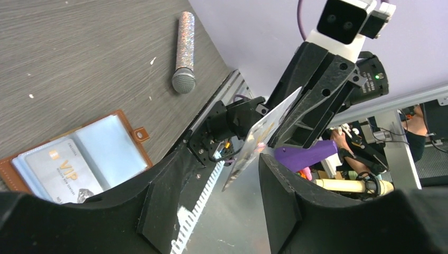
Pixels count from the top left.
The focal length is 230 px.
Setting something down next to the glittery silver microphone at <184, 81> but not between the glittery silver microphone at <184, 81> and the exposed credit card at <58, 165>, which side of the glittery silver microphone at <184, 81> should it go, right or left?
Right.

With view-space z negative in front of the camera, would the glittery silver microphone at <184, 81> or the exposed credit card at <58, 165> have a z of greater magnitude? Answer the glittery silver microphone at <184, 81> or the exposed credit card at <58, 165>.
The glittery silver microphone.

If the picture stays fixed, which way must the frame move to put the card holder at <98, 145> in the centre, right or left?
Left.

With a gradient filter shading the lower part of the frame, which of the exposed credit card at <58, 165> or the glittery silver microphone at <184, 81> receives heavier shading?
The exposed credit card.

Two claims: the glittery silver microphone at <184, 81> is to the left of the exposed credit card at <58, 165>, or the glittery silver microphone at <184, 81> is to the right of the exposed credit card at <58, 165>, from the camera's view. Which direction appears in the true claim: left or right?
Right.

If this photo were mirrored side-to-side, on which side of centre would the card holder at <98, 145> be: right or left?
Right.

